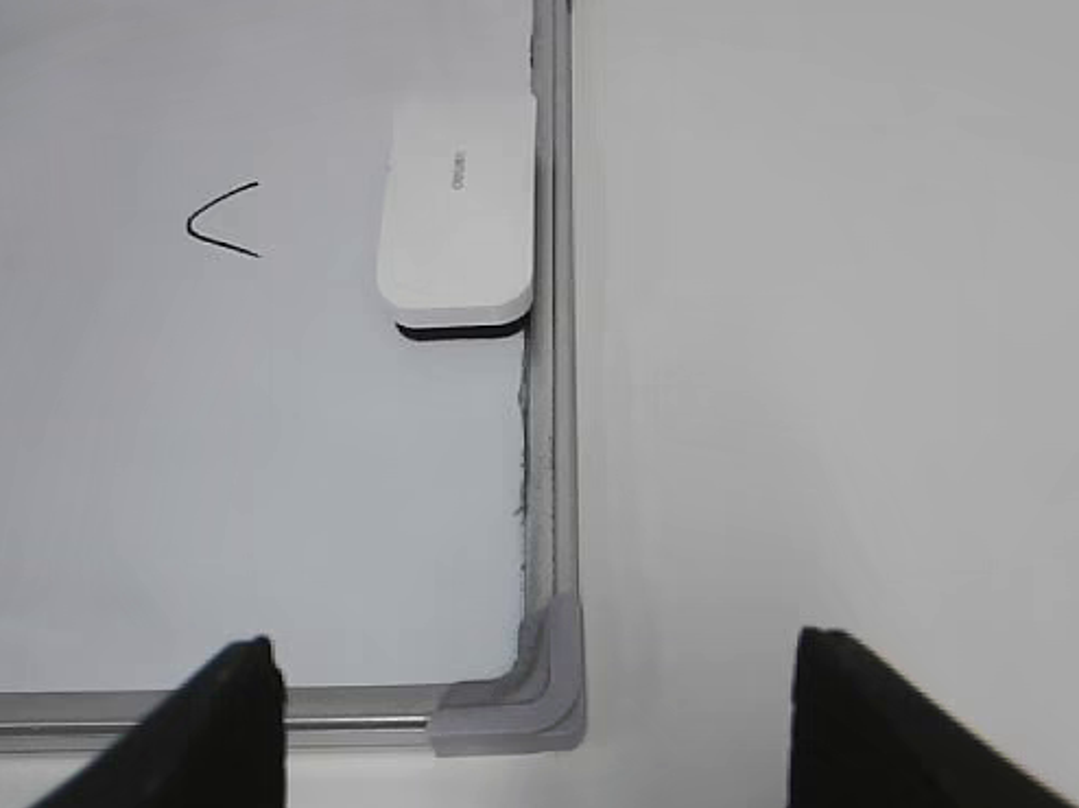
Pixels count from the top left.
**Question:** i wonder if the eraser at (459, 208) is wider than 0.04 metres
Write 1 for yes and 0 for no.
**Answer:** 1

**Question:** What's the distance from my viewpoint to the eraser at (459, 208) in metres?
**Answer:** 0.423 metres.

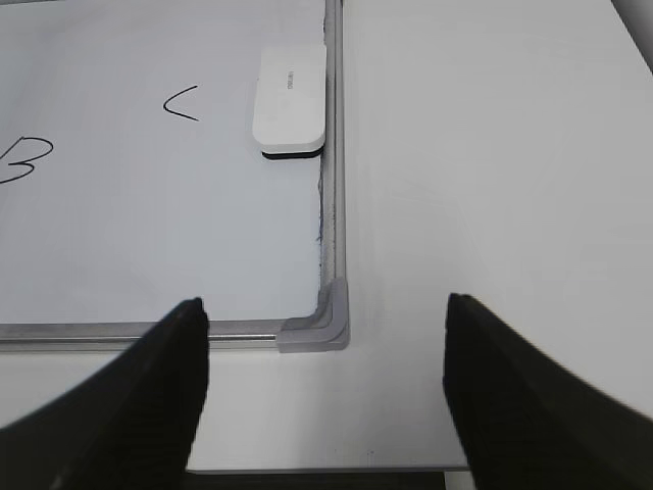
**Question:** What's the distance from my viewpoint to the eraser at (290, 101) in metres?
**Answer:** 0.421 metres.

